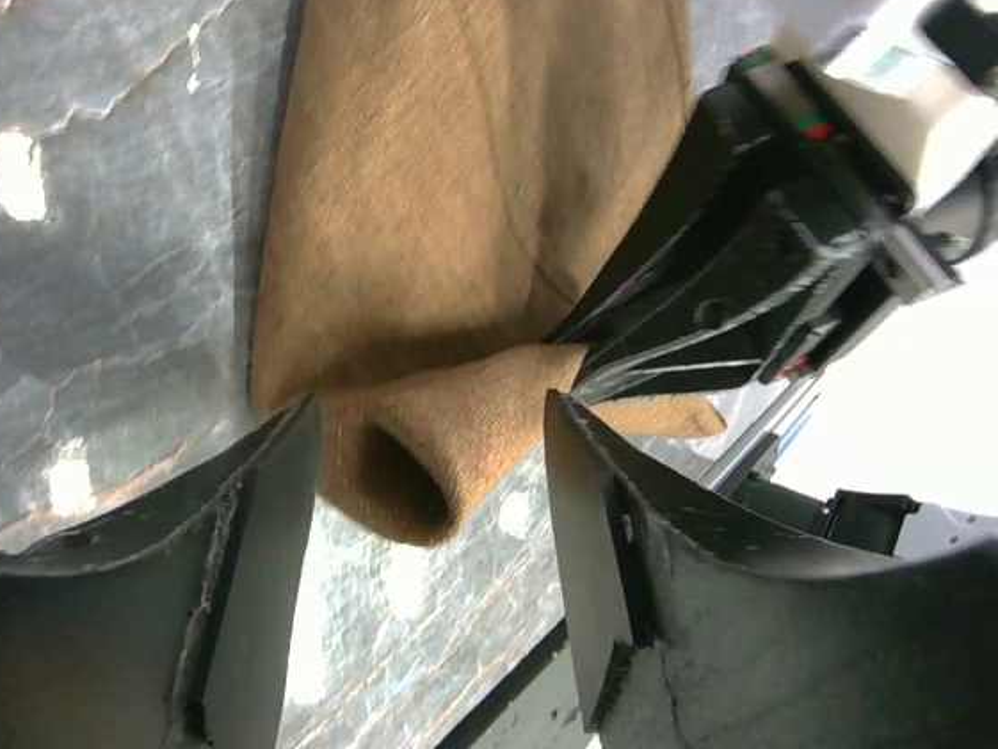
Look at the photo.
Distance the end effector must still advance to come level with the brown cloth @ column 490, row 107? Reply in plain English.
10.2 centimeters along the approach axis.
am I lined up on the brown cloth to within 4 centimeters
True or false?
True
